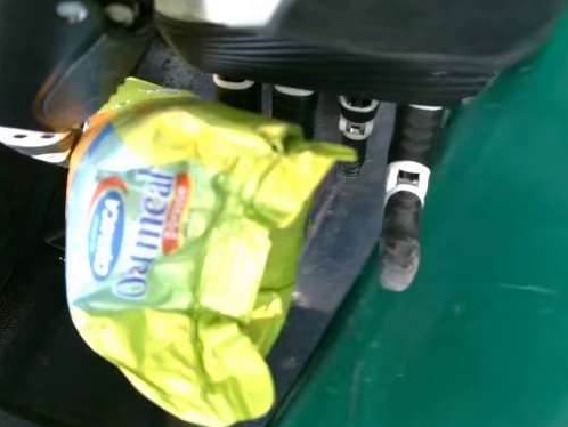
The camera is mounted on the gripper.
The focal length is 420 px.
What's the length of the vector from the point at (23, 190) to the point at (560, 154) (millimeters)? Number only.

451

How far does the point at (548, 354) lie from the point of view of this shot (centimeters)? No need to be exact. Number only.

12

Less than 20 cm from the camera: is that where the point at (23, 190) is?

No.

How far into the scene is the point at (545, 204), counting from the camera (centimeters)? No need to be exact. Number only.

14

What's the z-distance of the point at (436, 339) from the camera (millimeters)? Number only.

168

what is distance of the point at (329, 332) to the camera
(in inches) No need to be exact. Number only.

9

